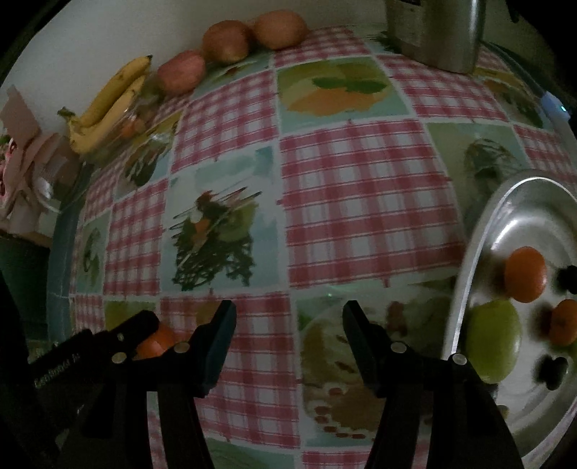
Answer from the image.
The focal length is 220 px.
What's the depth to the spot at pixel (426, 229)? I'd estimate 0.125 metres.
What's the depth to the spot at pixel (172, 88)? I'd estimate 0.230 metres.
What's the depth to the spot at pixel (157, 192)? I'd estimate 0.206 metres.
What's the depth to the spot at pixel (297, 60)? I'd estimate 0.198 metres.
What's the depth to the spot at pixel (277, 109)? I'd estimate 0.182 metres.
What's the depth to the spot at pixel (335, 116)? I'd estimate 0.162 metres.
